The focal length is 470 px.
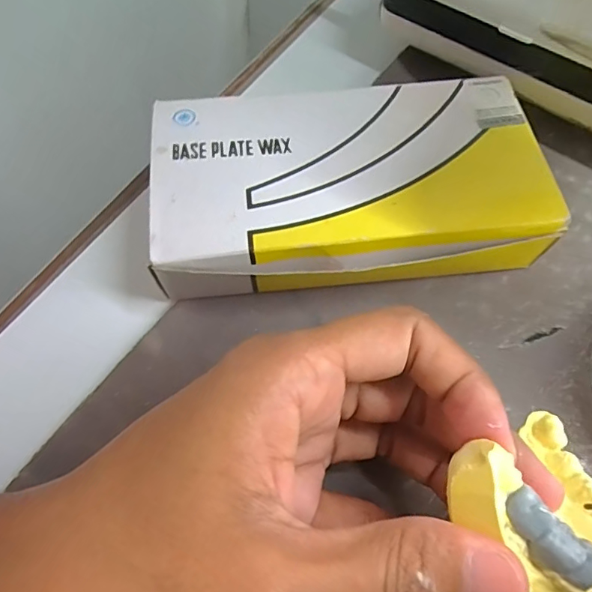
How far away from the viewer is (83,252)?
0.669 ft

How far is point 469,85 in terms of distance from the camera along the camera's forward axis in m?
0.200

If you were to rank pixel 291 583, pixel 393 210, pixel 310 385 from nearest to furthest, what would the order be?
pixel 291 583 < pixel 310 385 < pixel 393 210

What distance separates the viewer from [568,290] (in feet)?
0.644

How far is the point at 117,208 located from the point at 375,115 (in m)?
0.120

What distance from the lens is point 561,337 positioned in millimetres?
187

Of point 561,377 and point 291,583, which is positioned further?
point 561,377

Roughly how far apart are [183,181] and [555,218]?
0.445 ft

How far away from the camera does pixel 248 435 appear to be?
108 millimetres

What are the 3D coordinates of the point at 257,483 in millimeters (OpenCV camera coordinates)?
(-9, 43, 107)

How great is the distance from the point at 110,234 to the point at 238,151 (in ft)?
0.236

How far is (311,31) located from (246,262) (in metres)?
0.167

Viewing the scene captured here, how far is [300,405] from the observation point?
0.115 meters

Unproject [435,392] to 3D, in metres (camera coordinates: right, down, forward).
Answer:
(0.038, 0.026, 0.128)

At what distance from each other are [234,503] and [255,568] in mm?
14

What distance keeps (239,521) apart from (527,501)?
6.5 centimetres

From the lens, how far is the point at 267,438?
4.34 inches

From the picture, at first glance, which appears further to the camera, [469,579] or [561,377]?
[561,377]

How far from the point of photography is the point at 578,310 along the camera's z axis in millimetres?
192

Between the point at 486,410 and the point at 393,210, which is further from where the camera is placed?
the point at 393,210

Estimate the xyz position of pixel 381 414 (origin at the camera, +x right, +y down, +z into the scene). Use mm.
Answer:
(26, 36, 143)

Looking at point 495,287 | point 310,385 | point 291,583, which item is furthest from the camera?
point 495,287

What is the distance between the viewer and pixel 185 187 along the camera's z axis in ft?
0.576
